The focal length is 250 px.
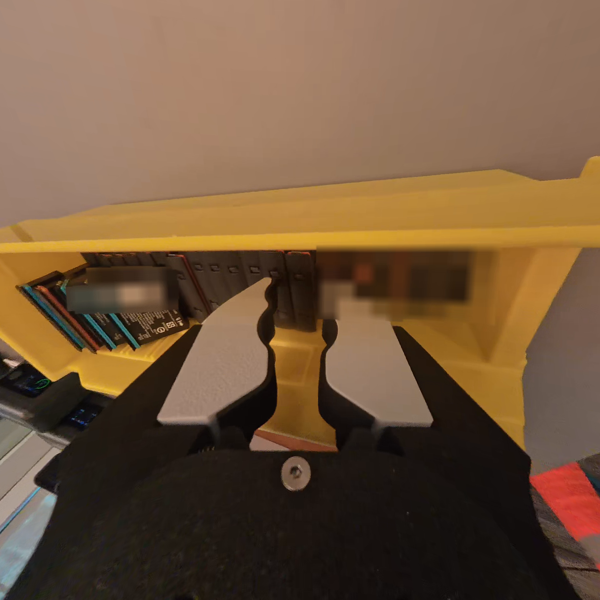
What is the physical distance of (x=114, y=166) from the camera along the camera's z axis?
0.592 ft

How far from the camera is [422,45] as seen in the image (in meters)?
0.104

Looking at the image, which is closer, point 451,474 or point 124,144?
point 451,474

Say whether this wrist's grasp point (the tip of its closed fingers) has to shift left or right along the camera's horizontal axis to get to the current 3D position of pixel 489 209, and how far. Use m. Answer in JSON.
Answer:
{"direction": "right", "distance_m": 0.046}

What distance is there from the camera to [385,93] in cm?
11.6

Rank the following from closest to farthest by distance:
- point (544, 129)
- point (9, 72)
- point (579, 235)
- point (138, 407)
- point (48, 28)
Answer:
point (579, 235), point (138, 407), point (544, 129), point (48, 28), point (9, 72)

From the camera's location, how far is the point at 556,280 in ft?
0.314

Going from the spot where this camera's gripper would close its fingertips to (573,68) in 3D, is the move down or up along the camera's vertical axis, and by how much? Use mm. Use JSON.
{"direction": "up", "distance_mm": 79}

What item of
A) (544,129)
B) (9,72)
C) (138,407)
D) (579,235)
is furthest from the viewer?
(9,72)

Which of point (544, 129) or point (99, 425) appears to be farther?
point (544, 129)

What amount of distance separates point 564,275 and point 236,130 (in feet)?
0.553

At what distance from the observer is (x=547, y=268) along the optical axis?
0.094m

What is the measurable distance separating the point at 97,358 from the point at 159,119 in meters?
0.169

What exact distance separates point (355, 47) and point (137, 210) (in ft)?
0.442

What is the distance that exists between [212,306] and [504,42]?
0.626 ft

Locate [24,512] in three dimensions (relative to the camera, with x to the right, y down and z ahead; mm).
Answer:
(-2776, 2148, 2539)

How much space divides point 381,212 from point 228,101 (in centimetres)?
12.3

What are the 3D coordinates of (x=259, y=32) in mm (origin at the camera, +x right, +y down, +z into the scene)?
(-19, -123, 116)

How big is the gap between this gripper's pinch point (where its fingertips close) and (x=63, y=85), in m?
0.191

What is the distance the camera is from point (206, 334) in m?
0.088

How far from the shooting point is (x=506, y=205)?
0.201 ft

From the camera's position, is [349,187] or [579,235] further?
[349,187]

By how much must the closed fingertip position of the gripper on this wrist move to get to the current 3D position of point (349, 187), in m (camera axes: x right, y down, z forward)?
(0.028, -0.051, -0.009)

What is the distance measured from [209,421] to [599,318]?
0.712ft

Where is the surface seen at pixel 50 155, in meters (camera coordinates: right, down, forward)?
(-0.189, -0.109, 0.190)

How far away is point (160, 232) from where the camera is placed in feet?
0.255

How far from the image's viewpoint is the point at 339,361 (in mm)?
79
